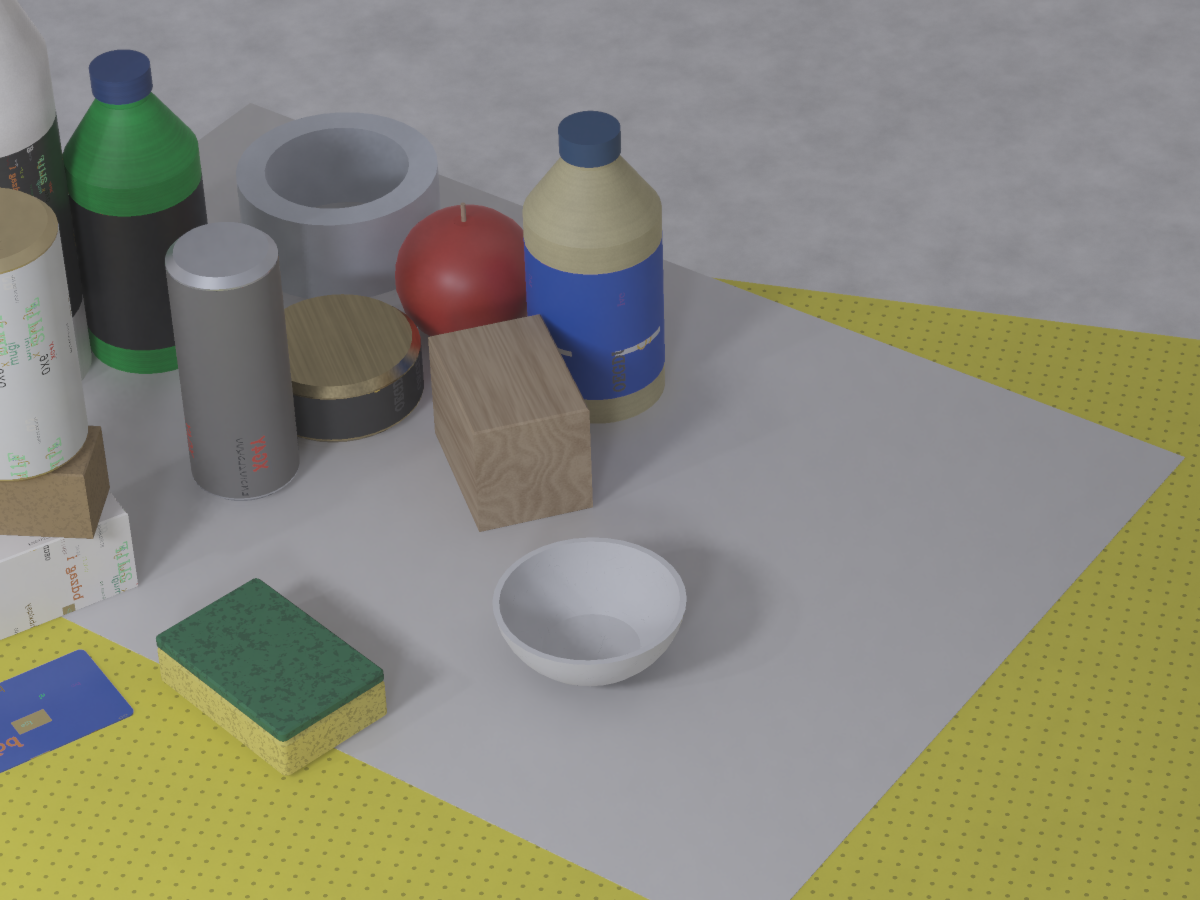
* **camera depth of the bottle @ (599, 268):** 1.7m
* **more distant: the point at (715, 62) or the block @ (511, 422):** the point at (715, 62)
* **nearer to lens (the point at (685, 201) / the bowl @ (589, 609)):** the bowl @ (589, 609)
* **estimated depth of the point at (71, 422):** 1.6m
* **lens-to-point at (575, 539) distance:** 1.6m
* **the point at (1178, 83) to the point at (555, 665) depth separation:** 2.1m
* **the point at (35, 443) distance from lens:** 1.6m
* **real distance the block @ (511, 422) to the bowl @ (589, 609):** 0.1m
